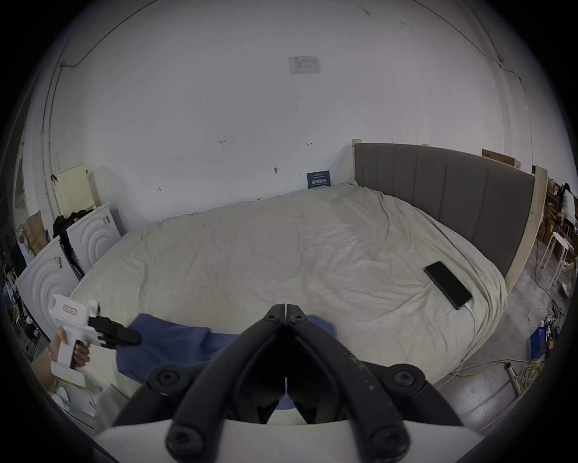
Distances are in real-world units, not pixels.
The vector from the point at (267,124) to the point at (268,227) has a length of 78.5 cm.
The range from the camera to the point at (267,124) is 103.0 cm.
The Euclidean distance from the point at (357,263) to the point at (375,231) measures 18.0 cm.
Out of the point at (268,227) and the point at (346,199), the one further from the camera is the point at (346,199).
